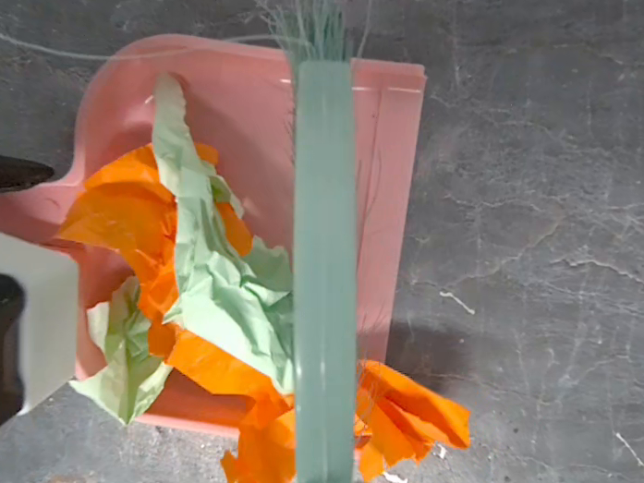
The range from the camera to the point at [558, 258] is 0.24 meters.
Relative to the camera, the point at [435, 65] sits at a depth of 0.24 meters.
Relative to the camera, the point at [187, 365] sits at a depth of 0.24 meters.
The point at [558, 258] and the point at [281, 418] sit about 0.12 meters from each other.
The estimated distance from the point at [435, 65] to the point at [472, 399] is 0.12 meters.
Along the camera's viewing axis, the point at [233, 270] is 0.22 meters out.
